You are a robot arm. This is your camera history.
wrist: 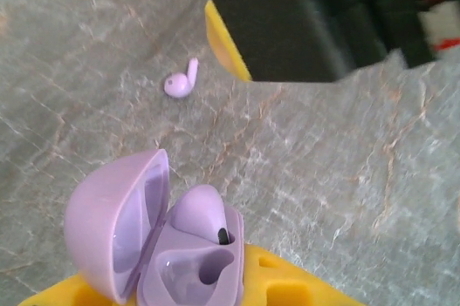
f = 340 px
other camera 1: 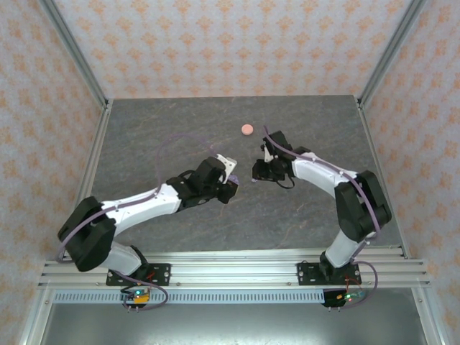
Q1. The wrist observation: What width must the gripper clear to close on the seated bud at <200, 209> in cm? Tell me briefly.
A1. Just about 1.2cm.

